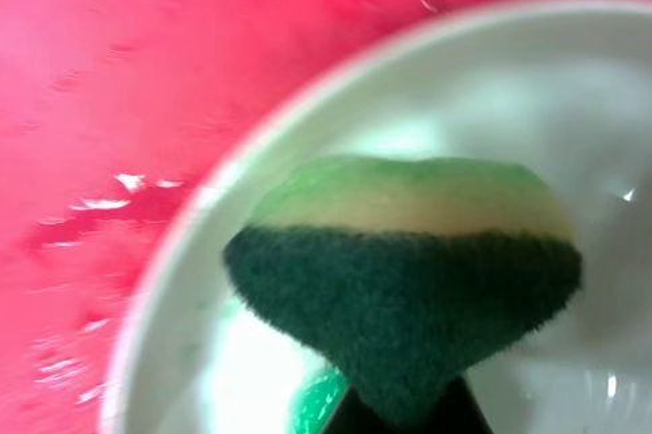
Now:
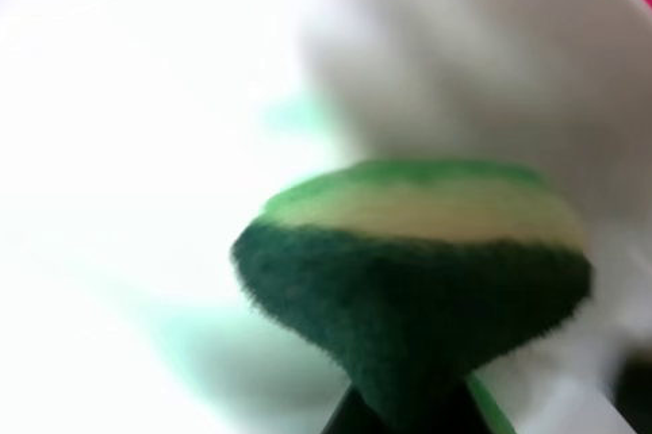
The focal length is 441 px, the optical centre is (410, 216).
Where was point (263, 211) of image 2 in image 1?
moved
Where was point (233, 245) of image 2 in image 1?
moved
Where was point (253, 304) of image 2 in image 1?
moved
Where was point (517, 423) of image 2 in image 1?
out of view
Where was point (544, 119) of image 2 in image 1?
[614, 258]
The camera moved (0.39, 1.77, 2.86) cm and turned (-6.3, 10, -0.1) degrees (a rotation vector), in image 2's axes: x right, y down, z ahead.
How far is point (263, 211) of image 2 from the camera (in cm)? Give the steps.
Match in image 1: it moved, so can't triangulate
Depth ≈ 7.3 cm
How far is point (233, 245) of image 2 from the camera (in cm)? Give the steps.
Match in image 1: it moved, so can't triangulate
Depth ≈ 7.5 cm
